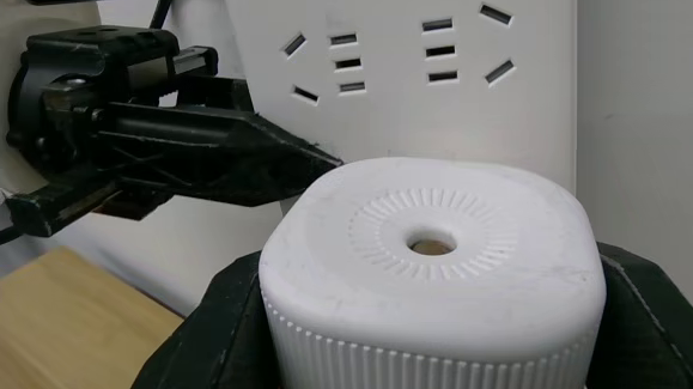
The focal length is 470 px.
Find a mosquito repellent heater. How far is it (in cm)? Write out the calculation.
Position in the image: (431, 291)
Edge pixels: (269, 326), (599, 326)
Size in pixels = 599 − 269 = 330 px
Actual size ≈ 4.9 cm
Depth = focal length × actual size ÷ size in pixels = 470 × 4.9 ÷ 330 = 7.0 cm
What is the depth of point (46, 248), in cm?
62.3
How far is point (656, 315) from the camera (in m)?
0.066
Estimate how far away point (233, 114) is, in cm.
12.9
